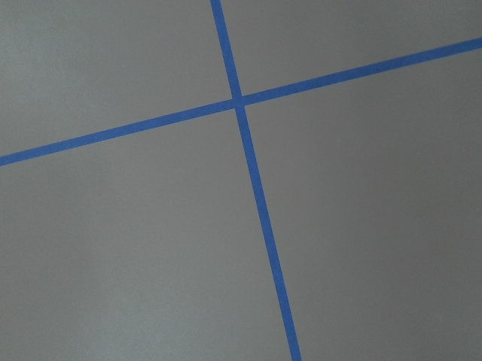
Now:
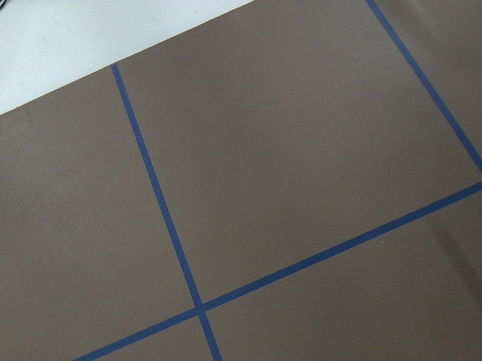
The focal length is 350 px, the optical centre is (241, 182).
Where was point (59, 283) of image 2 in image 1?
[62, 45]
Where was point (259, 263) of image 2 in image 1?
[322, 58]
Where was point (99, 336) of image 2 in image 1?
[111, 115]
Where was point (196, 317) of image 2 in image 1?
[233, 110]
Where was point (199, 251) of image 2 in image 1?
[247, 30]
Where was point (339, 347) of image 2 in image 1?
[396, 169]
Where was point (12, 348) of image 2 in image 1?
[4, 114]
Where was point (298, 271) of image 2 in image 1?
[369, 75]
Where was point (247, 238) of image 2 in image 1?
[312, 24]
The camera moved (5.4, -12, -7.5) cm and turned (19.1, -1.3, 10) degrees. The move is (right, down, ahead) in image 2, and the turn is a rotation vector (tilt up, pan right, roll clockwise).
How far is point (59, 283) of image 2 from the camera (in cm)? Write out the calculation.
Match in image 1: (62, 45)
Lens distortion: small
Corrected for the turn = (62, 45) rotated by (-19.1, 1.3, -10) degrees = (72, 198)
Shift in y = 198 - 283 = -85 px
Pixels from centre = 198 - 182 = 16 px
Depth = (focal length × move down - pixels from centre × move ahead) / shift = (350 × (-12) - 16 × (-7.5)) / (-85) = (-4200 - (-120)) / (-85) = -4080 / (-85) = 48.0 cm
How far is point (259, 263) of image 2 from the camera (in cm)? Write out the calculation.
Match in image 1: (322, 58)
Lens distortion: small
Corrected for the turn = (322, 58) rotated by (-19.1, 1.3, -10) degrees = (313, 167)
Shift in y = 167 - 263 = -96 px
Pixels from centre = 167 - 182 = -15 px
Depth = (focal length × move down - pixels from centre × move ahead) / shift = (350 × (-12) - (-15) × (-7.5)) / (-96) = (-4200 - 112.5) / (-96) = -4312.5 / (-96) = 44.9 cm
